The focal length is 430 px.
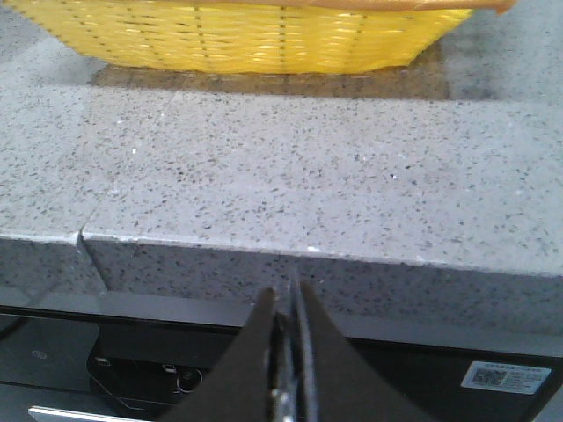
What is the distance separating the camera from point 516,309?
170mm

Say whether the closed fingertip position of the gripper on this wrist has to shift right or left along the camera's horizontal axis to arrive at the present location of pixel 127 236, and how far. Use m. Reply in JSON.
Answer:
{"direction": "left", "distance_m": 0.065}

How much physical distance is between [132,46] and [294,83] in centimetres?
10.1

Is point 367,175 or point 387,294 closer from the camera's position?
point 387,294

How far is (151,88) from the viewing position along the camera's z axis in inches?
10.85

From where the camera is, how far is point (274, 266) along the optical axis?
0.174m

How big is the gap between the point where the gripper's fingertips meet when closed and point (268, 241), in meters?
0.058

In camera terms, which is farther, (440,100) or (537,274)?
(440,100)

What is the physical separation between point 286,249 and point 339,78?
0.468 feet

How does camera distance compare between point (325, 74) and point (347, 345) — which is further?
point (325, 74)

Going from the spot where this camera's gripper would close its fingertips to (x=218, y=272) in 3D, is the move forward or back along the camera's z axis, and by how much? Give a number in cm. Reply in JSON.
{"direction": "forward", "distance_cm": 6.6}

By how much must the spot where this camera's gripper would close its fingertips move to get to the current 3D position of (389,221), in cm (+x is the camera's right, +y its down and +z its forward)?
(4.2, -2.4, 6.0)

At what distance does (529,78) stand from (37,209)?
27.2 centimetres

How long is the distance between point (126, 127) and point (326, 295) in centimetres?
14.5

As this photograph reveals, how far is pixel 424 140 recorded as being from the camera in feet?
0.711

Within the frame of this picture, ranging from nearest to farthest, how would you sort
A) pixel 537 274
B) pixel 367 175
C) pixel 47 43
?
pixel 537 274 → pixel 367 175 → pixel 47 43

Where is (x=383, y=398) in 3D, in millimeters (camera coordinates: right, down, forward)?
(16, 30, 66)

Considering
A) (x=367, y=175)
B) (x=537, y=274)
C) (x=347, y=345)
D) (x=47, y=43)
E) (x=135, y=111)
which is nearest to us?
(x=347, y=345)

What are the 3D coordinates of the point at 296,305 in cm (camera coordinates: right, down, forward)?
(0.4, 2.4, 9.9)

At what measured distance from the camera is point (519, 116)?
0.746ft

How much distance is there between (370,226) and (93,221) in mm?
117

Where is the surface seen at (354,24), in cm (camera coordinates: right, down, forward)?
(3.8, -8.9, 22.0)

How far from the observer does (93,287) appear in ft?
0.663

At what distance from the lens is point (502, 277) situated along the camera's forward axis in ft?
0.520

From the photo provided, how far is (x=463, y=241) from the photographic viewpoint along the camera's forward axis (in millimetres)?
166

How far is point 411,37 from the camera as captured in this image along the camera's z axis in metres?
0.232
